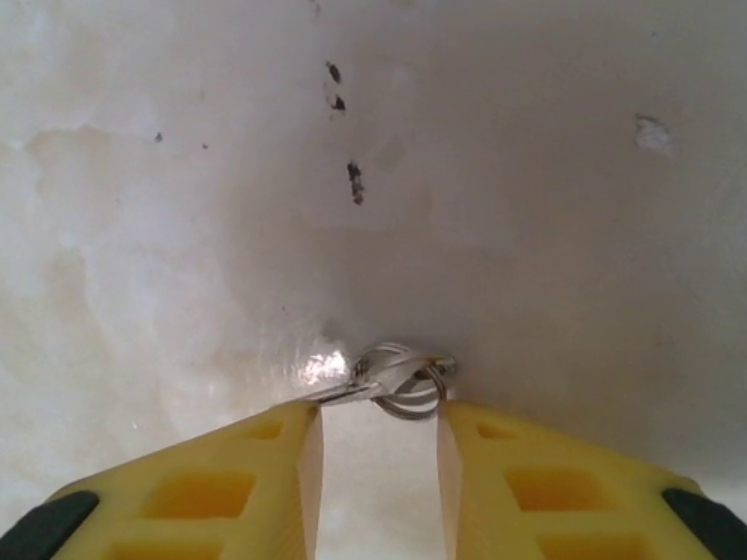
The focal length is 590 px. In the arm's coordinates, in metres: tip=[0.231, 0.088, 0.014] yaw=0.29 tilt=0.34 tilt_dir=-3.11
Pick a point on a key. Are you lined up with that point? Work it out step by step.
Key: at (392, 377)
Going straight down, the gripper lands at: (391, 406)
Offset right in the image ≈ 0.000 m
Offset up in the image ≈ 0.006 m
Image right, in the arm's axes = (cos(yaw), sin(yaw)) = (cos(0.29), sin(0.29)) = (0.958, 0.286)
Image up, in the arm's axes = (-sin(yaw), cos(yaw)) = (-0.286, 0.958)
Move = offset right · image right + offset up · image up = 0.000 · (0.958, 0.286) + 0.006 · (-0.286, 0.958) = (-0.002, 0.006) m
Target = tip + move = (0.231, 0.088) + (-0.002, 0.006) = (0.229, 0.094) m
Distance to move = √((-0.002)² + 0.006²) = 0.006 m
Lined up (within 0.02 m)? 0.006 < 0.02, so yes
